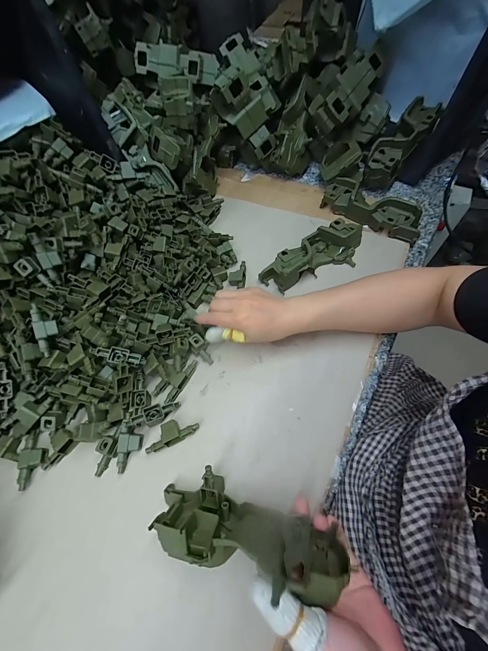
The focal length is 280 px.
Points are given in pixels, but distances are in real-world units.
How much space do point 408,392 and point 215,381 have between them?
1.204 ft

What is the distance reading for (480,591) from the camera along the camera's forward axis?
0.188m

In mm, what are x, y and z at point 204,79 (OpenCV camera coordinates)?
(-83, -511, 572)

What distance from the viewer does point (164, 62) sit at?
0.568 meters

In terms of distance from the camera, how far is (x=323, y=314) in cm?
36.3

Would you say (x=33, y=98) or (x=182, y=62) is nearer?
(x=33, y=98)

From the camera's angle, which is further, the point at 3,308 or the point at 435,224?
the point at 435,224

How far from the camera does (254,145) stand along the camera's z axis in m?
0.571

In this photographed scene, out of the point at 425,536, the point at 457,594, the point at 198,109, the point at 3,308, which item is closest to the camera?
the point at 457,594

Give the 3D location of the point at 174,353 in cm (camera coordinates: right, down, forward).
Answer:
(-9.5, 3.9, 37.7)

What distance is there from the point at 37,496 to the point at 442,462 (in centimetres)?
45.5

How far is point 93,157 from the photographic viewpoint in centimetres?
43.7

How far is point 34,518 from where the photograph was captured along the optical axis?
32.6 centimetres

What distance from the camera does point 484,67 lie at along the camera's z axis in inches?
17.10

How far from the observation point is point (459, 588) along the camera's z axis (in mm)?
204

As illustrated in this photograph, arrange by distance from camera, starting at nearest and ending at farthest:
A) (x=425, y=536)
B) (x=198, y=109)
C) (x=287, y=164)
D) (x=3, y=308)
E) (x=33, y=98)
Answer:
1. (x=425, y=536)
2. (x=3, y=308)
3. (x=33, y=98)
4. (x=198, y=109)
5. (x=287, y=164)

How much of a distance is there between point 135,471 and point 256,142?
2.030ft

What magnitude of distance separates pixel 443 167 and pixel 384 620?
743 millimetres

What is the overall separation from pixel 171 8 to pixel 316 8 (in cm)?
39.4

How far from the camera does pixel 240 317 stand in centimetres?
34.6

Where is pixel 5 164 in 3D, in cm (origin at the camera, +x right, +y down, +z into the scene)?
(-32.8, -22.1, 37.8)

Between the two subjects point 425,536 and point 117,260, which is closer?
point 425,536

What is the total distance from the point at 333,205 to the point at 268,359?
335mm
